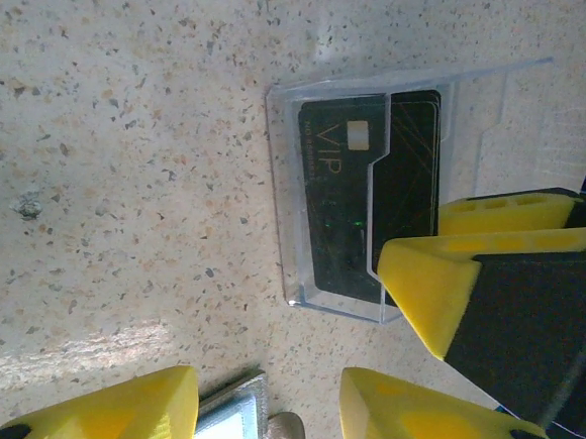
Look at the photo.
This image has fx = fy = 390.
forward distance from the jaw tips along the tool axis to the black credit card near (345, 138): 8.5 cm
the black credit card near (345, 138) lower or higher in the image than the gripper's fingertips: higher
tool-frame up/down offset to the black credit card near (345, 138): 4.0 cm up
